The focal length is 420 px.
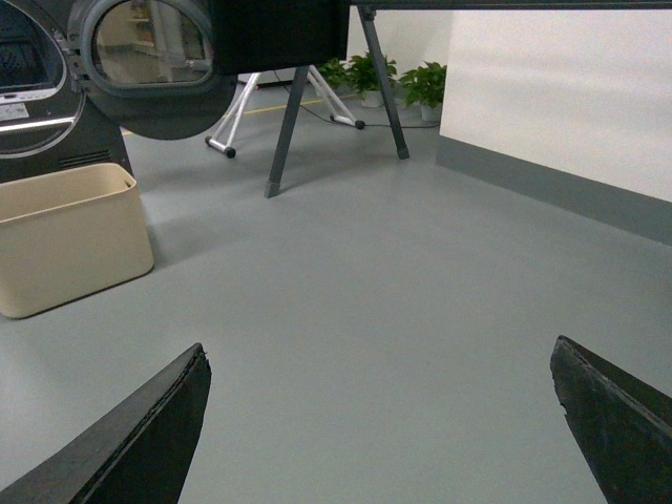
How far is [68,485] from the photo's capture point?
60 mm

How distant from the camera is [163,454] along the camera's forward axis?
7.9cm

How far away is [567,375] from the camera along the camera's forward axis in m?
0.092

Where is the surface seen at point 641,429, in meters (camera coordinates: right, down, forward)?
(0.054, 0.031, 0.073)

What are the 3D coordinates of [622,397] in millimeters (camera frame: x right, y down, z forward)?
(53, 26, 77)

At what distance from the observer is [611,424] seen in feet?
0.263

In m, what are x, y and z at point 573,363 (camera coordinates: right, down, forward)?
(0.052, 0.023, 0.090)

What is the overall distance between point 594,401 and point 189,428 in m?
0.084

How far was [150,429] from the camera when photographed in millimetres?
74

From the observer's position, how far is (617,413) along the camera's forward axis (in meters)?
0.078

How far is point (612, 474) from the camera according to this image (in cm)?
8.1

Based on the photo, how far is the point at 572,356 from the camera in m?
0.091

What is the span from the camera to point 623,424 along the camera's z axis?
0.254 feet
